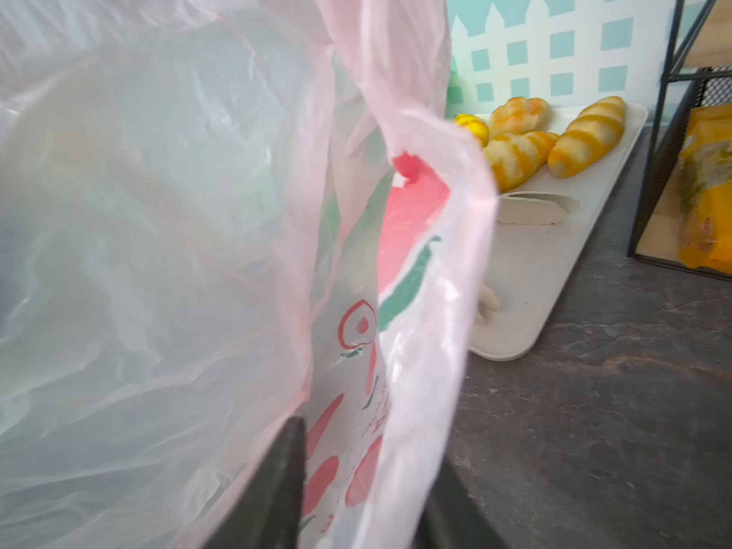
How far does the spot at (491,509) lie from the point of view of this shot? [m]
0.235 meters, roughly.

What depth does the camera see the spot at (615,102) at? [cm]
Its depth is about 38.4 centimeters.

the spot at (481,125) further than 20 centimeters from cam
Yes

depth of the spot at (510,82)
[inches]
Around 19.5 inches.

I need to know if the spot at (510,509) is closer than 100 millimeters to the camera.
No

